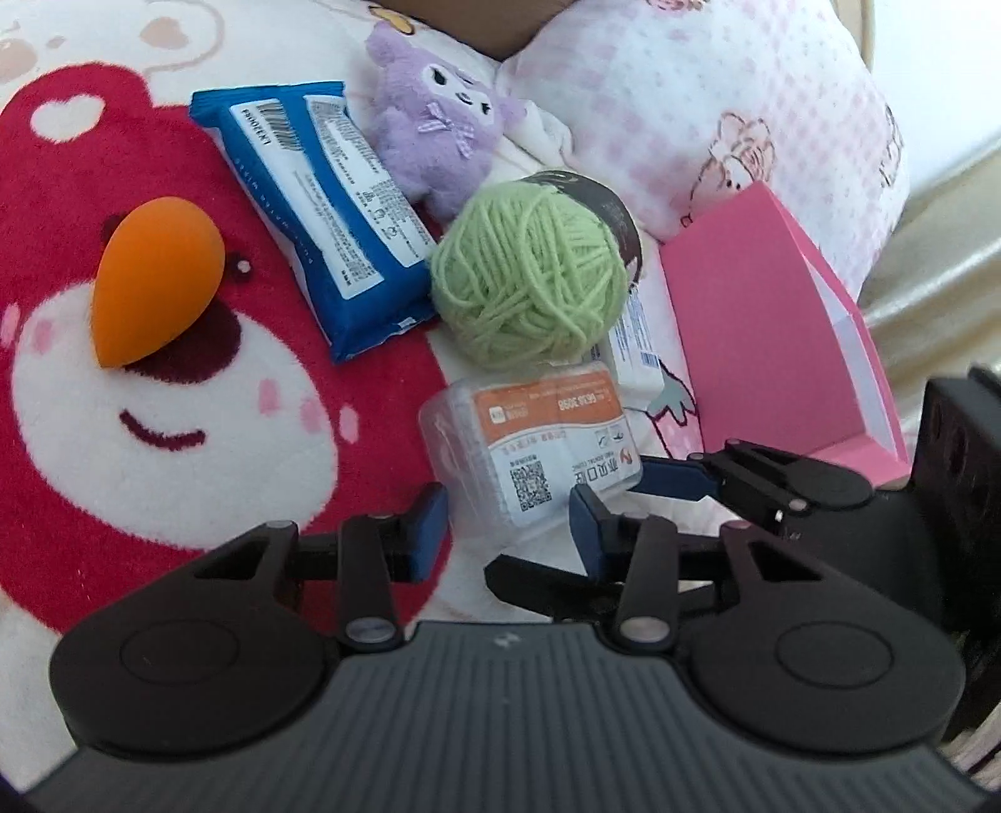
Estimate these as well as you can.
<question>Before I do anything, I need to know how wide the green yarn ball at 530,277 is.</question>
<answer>7 cm</answer>
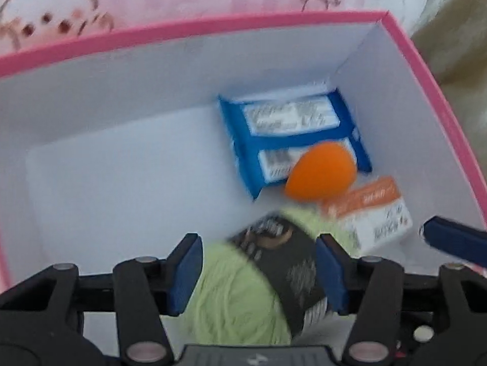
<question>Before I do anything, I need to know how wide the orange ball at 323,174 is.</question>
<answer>5 cm</answer>
